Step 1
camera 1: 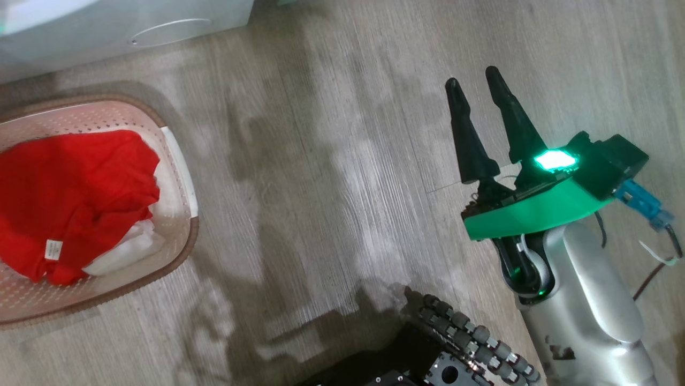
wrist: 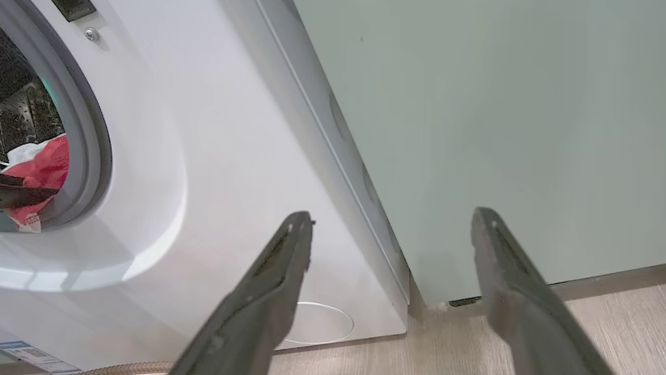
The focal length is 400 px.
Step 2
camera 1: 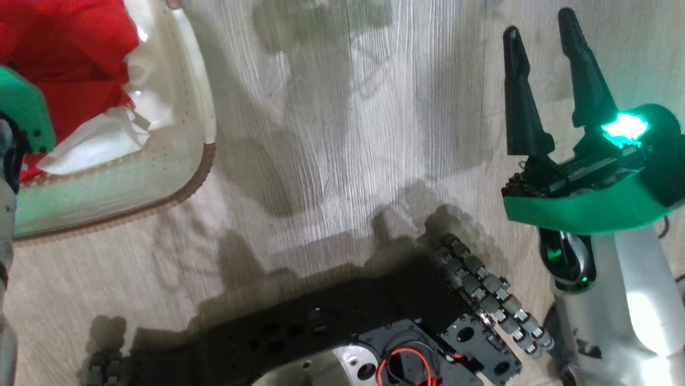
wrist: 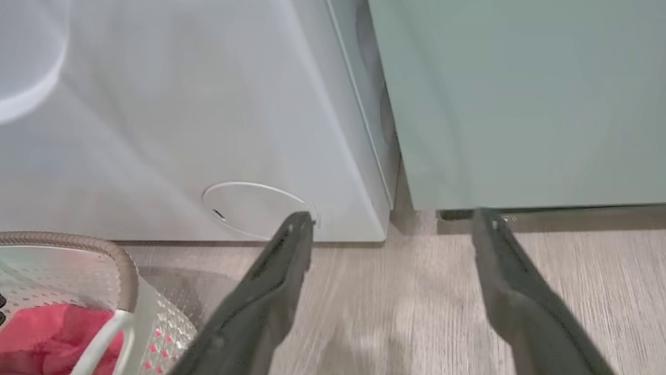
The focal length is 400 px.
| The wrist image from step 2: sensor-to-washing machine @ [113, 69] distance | 25.9 cm |
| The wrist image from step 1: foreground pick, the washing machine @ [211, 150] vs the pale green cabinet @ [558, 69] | The pale green cabinet |
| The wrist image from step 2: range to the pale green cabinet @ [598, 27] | 17.9 cm |
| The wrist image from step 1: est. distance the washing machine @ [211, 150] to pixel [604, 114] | 29.8 cm |
